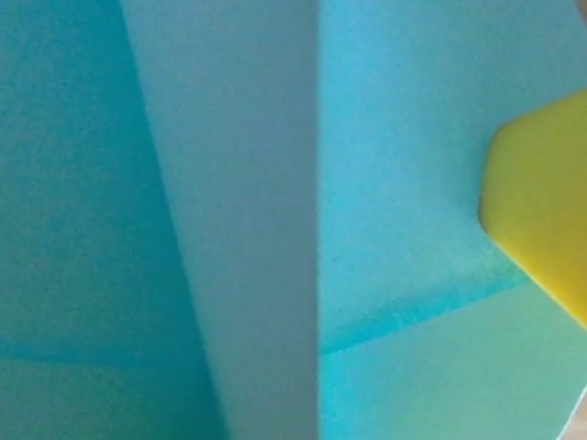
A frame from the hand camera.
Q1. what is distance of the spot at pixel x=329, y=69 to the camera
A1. The depth is 94 millimetres.

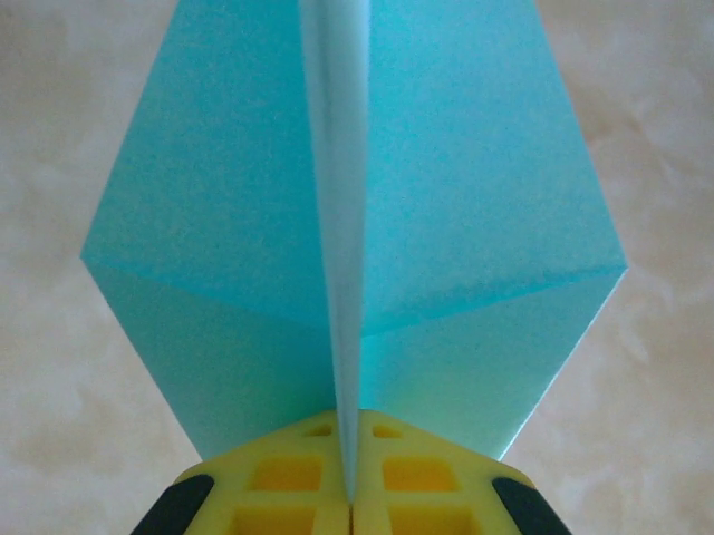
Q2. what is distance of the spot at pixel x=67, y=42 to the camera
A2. The depth is 138 millimetres.

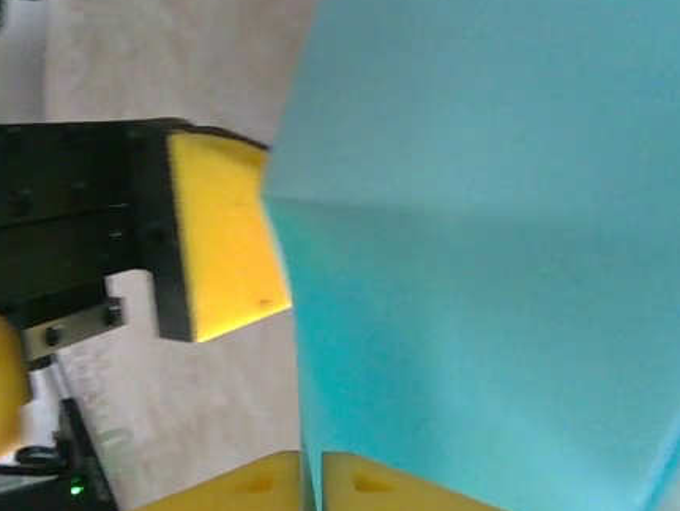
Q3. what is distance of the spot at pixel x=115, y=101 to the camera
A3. The depth is 360 millimetres.

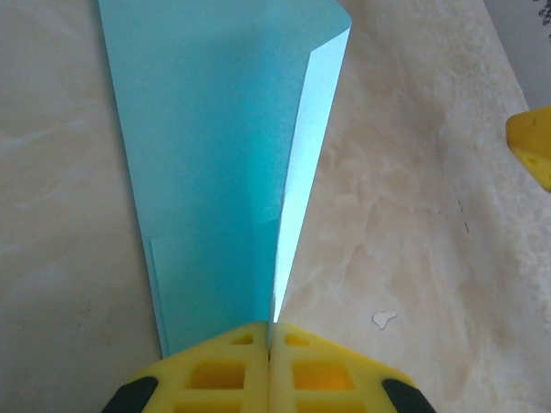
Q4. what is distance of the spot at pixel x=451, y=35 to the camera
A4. The depth is 318 millimetres.

